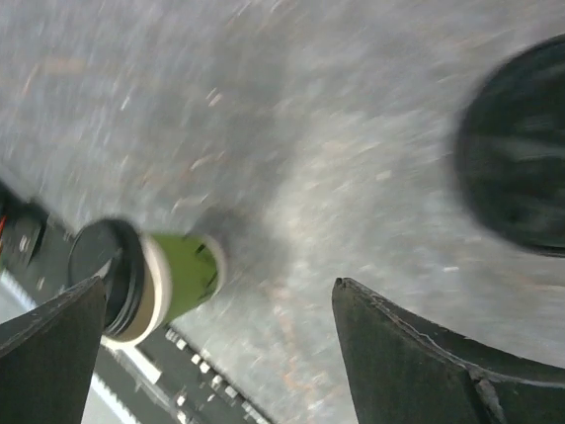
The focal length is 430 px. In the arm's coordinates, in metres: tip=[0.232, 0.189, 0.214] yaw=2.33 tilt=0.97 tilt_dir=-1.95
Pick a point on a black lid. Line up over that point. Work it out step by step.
Black lid: pixel (548, 153)
Going straight down, the gripper lands at: (360, 251)
Offset right in the picture ≈ 0.102 m
Offset up in the picture ≈ 0.049 m
Picture right, in the arm's axes = (cos(yaw), sin(yaw)) = (cos(2.33), sin(2.33)) = (-0.688, 0.725)
Picture up, in the arm's axes = (-sin(yaw), cos(yaw)) = (-0.725, -0.688)
Move = offset right * picture right + offset up * picture up = 0.102 * (-0.688, 0.725) + 0.049 * (-0.725, -0.688) = (-0.106, 0.040) m
Target = tip + move = (0.232, 0.189) + (-0.106, 0.040) = (0.126, 0.229) m
Distance to move = sqrt((-0.106)^2 + 0.040^2) = 0.113 m
Lined up before the move (within 0.02 m)? 0.113 >= 0.02, so no
